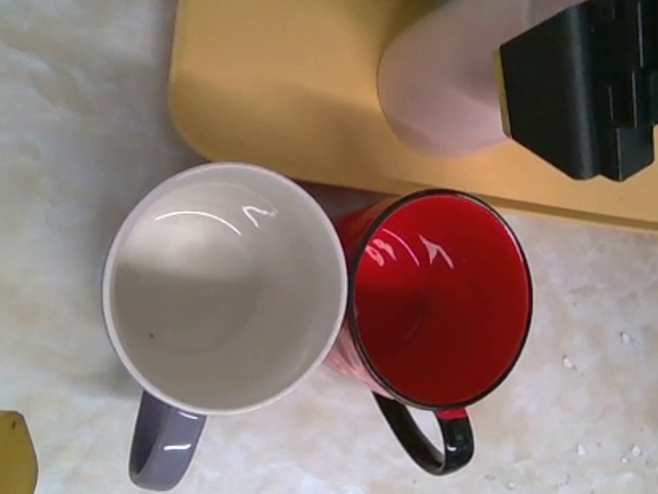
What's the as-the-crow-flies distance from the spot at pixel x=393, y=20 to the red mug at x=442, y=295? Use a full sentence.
The red mug at x=442, y=295 lies at a distance from the spot at pixel x=393, y=20 of about 155 mm.
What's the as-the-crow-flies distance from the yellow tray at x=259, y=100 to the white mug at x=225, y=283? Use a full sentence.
The white mug at x=225, y=283 lies at a distance from the yellow tray at x=259, y=100 of about 92 mm.
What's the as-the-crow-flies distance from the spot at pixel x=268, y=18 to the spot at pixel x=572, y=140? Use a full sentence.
The spot at pixel x=572, y=140 lies at a distance from the spot at pixel x=268, y=18 of about 174 mm.
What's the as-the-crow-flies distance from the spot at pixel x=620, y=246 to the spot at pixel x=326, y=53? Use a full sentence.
The spot at pixel x=326, y=53 lies at a distance from the spot at pixel x=620, y=246 of about 233 mm.
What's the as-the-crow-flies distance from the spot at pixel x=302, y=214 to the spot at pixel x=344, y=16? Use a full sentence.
The spot at pixel x=344, y=16 lies at a distance from the spot at pixel x=302, y=214 of about 146 mm.
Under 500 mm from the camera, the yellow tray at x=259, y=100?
Yes.
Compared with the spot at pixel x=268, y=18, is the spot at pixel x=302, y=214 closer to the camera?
Yes.
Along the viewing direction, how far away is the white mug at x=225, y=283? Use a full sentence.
From where the picture was taken, the white mug at x=225, y=283 is about 301 mm away.
